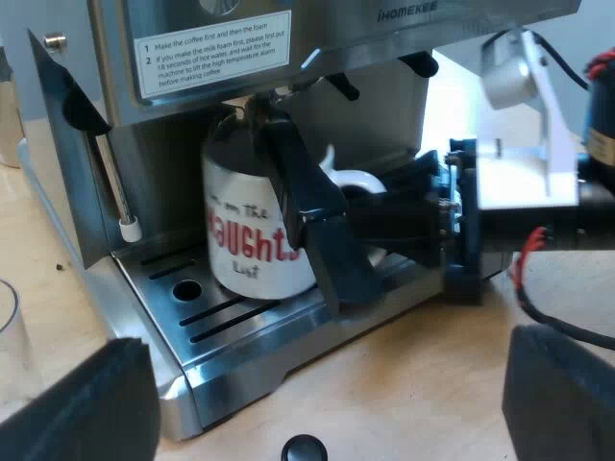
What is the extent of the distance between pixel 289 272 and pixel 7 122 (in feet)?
1.072

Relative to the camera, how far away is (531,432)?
0.109 metres

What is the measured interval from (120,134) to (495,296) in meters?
0.325

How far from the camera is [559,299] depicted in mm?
501

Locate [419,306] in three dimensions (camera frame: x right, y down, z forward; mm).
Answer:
(86, 51, 478)

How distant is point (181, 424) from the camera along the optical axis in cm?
35.5

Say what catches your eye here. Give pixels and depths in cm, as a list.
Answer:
- silver espresso machine (144,182): 38.5 cm
- wooden counter (413,385): 42.3 cm

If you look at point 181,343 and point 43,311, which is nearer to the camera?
point 181,343

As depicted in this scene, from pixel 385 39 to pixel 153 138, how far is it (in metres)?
0.162

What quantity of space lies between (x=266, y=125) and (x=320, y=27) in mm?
55

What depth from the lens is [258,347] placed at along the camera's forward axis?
370 mm

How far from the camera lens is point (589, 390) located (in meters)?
0.088

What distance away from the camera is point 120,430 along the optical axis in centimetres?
10.0

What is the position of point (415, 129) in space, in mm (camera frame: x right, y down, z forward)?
(91, -105, 528)

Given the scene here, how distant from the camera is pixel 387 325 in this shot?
461mm

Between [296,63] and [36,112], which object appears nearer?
[296,63]

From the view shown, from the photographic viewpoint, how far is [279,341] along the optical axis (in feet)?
1.237

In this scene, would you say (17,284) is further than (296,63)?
Yes
